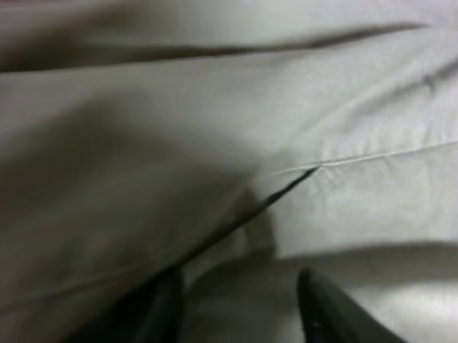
Query: What's the depth to the cloth located at column 134, row 113?
Result: I'd estimate 12.7 cm.
Query: To center the cloth located at column 134, row 113 on the gripper's axis, what sideways and vertical motion is required?
Result: About 4.3 cm to the left and 3.8 cm up.
